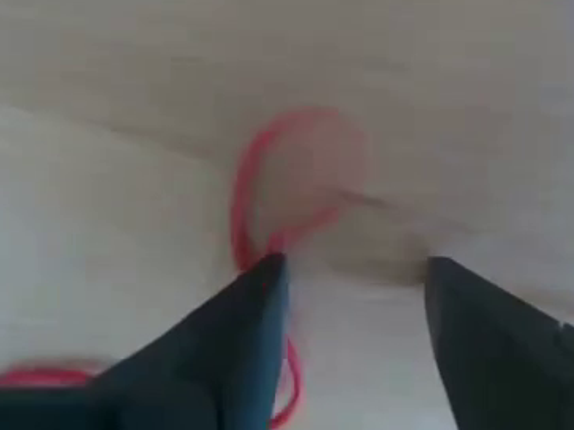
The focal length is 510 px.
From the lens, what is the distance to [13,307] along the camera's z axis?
0.117 meters

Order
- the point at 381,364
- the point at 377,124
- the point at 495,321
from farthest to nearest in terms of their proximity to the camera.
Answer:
the point at 381,364
the point at 377,124
the point at 495,321

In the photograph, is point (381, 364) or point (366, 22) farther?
point (381, 364)

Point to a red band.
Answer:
(282,212)

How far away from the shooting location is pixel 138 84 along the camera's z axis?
9.4 cm

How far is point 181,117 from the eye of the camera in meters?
0.097

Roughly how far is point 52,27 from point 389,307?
0.087 m

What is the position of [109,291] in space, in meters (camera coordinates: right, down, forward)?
(-0.038, 0.017, 0.115)

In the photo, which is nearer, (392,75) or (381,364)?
(392,75)

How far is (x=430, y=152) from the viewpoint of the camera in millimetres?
99

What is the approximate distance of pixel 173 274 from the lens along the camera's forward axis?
0.112m

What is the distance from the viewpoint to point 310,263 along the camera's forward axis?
0.111 m

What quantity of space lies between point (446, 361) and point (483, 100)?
4.8 centimetres

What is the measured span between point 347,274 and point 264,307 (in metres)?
0.038

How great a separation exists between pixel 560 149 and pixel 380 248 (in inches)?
1.62

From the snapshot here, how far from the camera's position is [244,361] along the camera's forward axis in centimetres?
6.2

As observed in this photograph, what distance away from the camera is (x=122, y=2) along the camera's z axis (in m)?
0.088

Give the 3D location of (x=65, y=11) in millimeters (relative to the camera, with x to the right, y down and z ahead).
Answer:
(-38, -35, 89)
